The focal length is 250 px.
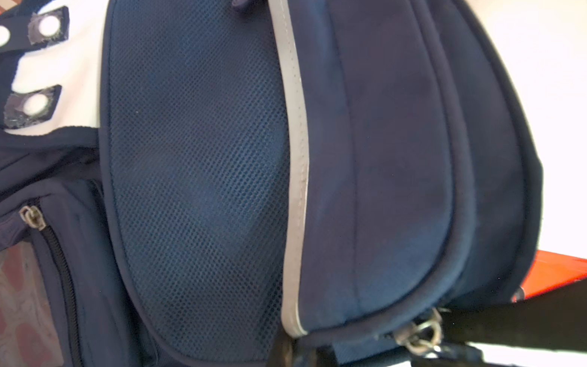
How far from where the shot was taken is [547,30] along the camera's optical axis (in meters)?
0.308

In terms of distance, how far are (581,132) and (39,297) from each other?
493 mm

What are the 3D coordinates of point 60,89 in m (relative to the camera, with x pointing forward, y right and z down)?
(0.148, -0.138, -0.052)

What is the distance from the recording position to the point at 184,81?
0.405ft

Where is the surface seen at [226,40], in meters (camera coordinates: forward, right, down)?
(0.120, -0.031, -0.062)

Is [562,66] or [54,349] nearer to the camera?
[54,349]

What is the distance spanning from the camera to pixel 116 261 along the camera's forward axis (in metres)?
0.120

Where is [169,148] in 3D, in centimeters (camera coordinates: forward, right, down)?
(11.7, -5.8, -1.5)

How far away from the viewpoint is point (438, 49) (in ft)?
0.237

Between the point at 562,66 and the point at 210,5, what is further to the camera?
the point at 562,66

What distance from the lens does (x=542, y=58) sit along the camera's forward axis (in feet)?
0.983

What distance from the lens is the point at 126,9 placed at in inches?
5.91

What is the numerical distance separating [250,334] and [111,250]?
83 millimetres

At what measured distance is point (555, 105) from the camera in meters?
0.287

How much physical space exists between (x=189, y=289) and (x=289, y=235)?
0.056 metres

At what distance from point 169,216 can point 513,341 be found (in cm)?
12.3

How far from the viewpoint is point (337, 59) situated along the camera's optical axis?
8.8 cm

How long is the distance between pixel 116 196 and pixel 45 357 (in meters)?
0.105

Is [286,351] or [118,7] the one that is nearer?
[286,351]

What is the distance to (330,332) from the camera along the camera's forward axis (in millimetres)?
80

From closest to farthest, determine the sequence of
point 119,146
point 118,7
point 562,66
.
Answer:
point 119,146, point 118,7, point 562,66

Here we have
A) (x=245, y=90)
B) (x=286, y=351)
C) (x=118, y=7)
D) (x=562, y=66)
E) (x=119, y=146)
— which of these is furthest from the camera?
(x=562, y=66)

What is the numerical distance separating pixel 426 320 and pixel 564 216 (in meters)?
0.296
